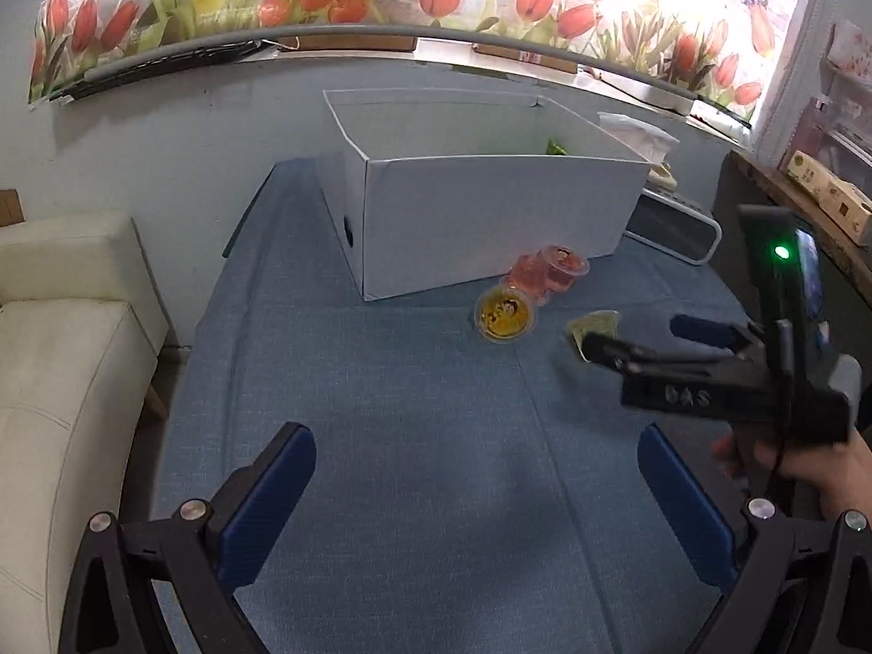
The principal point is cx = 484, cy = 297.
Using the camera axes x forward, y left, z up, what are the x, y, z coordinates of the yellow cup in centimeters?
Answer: (29.5, -1.7, -0.4)
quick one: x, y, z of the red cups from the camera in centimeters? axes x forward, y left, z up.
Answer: (34.2, -6.3, 3.6)
